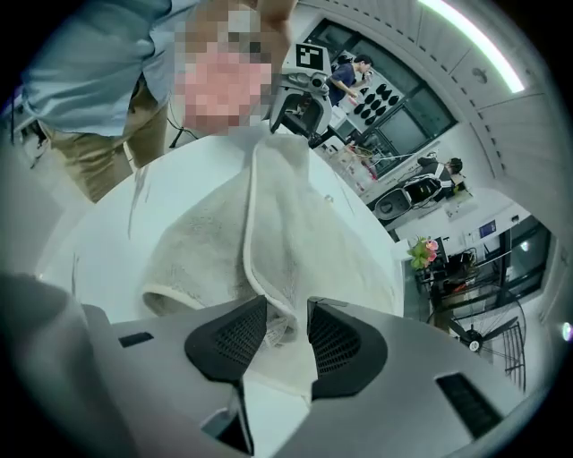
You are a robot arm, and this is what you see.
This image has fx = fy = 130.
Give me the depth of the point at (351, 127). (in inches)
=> 90.9 inches
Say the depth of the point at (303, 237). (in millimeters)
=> 210 millimeters
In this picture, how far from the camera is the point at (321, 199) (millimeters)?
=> 283 millimeters
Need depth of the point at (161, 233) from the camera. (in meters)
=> 0.112 meters
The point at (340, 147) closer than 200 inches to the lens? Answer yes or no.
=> yes
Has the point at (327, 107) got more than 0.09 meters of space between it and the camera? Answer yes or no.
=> yes
